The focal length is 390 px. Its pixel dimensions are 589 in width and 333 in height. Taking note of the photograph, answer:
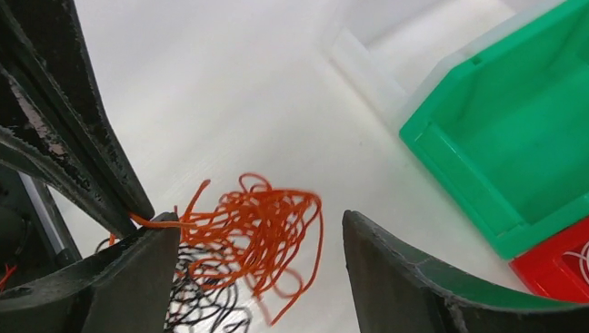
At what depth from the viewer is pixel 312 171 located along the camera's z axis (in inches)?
13.97

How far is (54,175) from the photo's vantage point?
0.316ft

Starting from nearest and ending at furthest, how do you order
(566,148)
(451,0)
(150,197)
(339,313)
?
(339,313)
(566,148)
(150,197)
(451,0)

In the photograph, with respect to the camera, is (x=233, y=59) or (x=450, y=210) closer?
(x=450, y=210)

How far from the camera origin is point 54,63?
0.08 meters

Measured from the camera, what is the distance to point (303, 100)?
1.266 ft

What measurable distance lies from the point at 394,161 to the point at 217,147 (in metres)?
0.17

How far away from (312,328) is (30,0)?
0.28 metres

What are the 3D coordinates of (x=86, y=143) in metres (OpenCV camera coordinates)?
(-0.053, -0.006, 0.096)

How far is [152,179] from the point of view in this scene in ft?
1.25

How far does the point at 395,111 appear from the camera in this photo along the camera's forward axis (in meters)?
0.32

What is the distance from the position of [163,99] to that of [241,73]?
9.0 centimetres

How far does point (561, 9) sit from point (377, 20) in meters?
0.14

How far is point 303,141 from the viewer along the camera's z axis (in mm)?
368

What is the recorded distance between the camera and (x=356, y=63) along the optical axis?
0.35m

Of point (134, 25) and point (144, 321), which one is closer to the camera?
point (144, 321)

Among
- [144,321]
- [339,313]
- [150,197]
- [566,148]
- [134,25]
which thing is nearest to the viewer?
[144,321]

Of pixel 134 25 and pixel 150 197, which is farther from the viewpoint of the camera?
pixel 134 25

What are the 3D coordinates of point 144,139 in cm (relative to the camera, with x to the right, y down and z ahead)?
(-15.7, -2.9, 40.1)

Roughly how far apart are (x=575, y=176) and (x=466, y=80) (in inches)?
4.67

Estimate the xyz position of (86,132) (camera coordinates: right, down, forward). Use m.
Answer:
(-0.052, -0.008, 0.095)

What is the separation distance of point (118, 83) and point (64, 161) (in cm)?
38.8

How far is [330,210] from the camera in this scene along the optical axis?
0.34 metres
